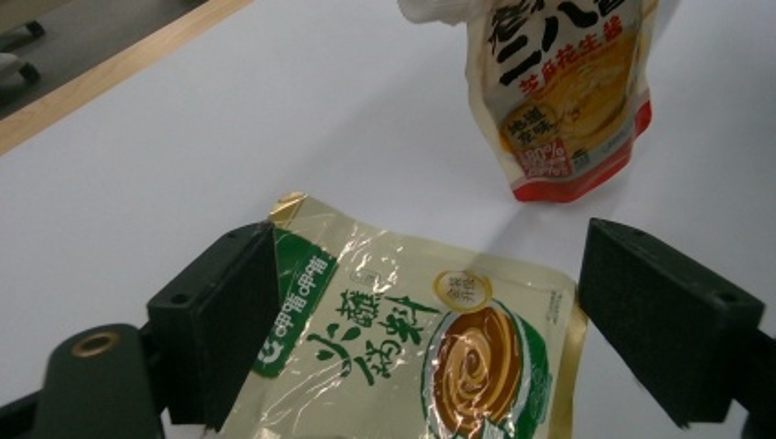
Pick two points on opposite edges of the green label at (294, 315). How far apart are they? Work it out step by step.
Real size ≈ 6.3 cm
Endpoints: (288, 357), (307, 240)
Apparent size = √((307 − 288)² + (357 − 240)²) = 119 px
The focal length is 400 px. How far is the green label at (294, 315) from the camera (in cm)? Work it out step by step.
Depth = focal length × real size / apparent size = 400 × 6.3 / 119 = 21.2 cm
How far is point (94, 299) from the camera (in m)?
0.226
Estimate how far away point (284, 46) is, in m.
0.358
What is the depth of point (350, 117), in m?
0.297
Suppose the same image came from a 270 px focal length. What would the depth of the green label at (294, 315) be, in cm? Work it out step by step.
Depth = focal length × real size / apparent size = 270 × 6.3 / 119 = 14.3 cm
